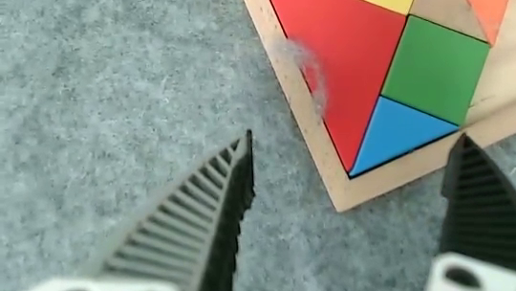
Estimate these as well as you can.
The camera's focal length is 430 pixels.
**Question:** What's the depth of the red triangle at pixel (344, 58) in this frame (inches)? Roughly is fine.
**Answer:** roughly 7 in

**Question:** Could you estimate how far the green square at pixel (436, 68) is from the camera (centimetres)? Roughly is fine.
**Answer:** roughly 18 cm

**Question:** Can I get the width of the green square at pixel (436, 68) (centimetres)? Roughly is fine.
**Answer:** roughly 3 cm

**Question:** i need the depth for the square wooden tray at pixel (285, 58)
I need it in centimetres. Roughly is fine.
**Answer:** roughly 18 cm

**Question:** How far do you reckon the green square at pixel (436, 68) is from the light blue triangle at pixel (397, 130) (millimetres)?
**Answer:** roughly 30 mm

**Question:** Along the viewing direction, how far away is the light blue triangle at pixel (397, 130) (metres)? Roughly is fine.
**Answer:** roughly 0.17 m

